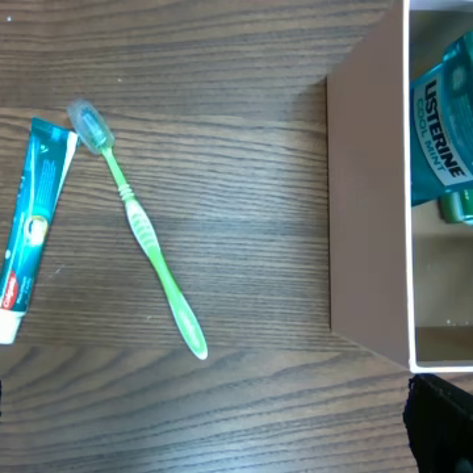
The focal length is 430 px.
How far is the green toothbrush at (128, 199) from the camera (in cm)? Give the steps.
Actual size ≈ 18.6 cm
Endpoints: (78, 100), (207, 351)
Size in the image = √((207 − 78)² + (351 − 100)²) = 282 px
Distance = focal length × actual size / size in the image = 430 × 18.6 / 282 = 28.4 cm
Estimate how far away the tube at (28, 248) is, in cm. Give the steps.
Actual size ≈ 14.2 cm
Endpoints: (8, 343), (55, 126)
Size in the image = √((55 − 8)² + (343 − 126)²) = 222 px
Distance = focal length × actual size / size in the image = 430 × 14.2 / 222 = 27.5 cm
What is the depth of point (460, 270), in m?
0.311
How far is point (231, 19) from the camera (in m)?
0.304
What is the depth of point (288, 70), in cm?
30.6
